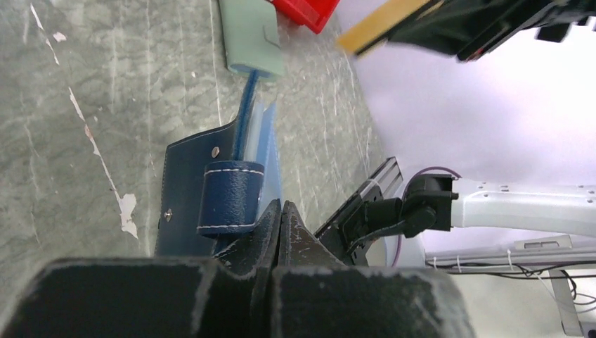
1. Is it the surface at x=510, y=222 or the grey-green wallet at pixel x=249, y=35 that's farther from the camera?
The surface at x=510, y=222 is the more distant one.
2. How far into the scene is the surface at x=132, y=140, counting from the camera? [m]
About 0.237 metres.
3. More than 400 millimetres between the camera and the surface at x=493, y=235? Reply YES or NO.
YES
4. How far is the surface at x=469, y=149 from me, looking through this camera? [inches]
Depth: 26.8 inches.
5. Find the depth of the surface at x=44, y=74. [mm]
The surface at x=44, y=74 sits about 199 millimetres away.
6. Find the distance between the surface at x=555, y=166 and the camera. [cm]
The surface at x=555, y=166 sits about 61.1 centimetres away.
